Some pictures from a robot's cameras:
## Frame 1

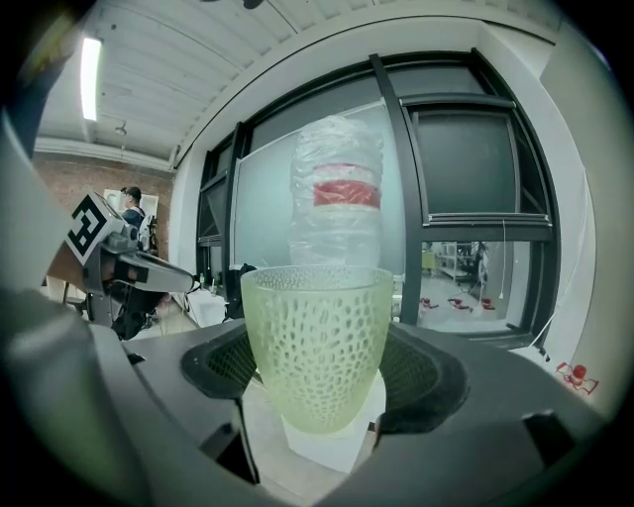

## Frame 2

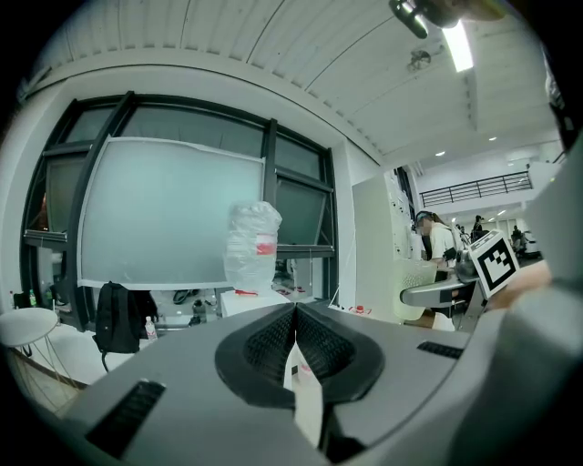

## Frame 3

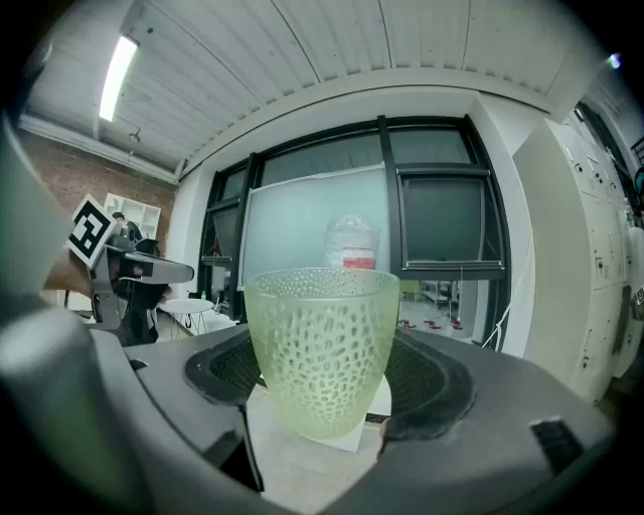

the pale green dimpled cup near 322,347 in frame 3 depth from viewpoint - 5 centimeters
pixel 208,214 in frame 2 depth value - 103 centimeters
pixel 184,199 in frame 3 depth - 203 centimeters
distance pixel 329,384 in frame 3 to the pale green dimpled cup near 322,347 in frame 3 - 2 centimeters
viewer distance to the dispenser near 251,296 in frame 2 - 62 centimeters
